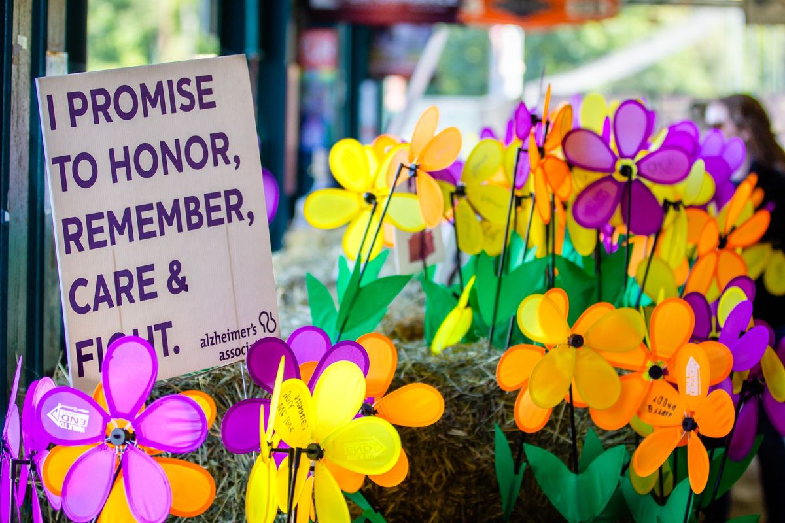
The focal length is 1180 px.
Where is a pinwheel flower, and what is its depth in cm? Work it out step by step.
Position in the image: (687, 420)
Opposite edges: (655, 471), (706, 355)
Span in pixels = sqrt((706 - 655)^2 + (471 - 355)^2) = 127 px
Actual span ≈ 22.4 cm
Depth = focal length * actual span / span in pixels = 1180 * 22.4 / 127 = 208.1 cm
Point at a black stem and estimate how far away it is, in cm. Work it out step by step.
Position in the image: (504, 251)
Opposite edges: (488, 350), (518, 148)
Span in pixels = sqrt((518 - 488)^2 + (350 - 148)^2) = 204 px
Actual span ≈ 44.8 cm
Depth = focal length * actual span / span in pixels = 1180 * 44.8 / 204 = 259.1 cm
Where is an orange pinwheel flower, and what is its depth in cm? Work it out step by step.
Position in the image: (390, 408)
Opposite edges: (379, 484), (393, 343)
Span in pixels = sqrt((393 - 379)^2 + (484 - 343)^2) = 142 px
Actual span ≈ 24.3 cm
Depth = focal length * actual span / span in pixels = 1180 * 24.3 / 142 = 201.9 cm
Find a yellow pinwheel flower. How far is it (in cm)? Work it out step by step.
Position in the image: (577, 348)
Opposite edges: (521, 303), (619, 381)
Span in pixels = sqrt((619 - 521)^2 + (381 - 303)^2) = 125 px
Actual span ≈ 22.7 cm
Depth = focal length * actual span / span in pixels = 1180 * 22.7 / 125 = 214.3 cm
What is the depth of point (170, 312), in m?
2.08
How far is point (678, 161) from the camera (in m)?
2.56
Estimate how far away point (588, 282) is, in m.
2.67
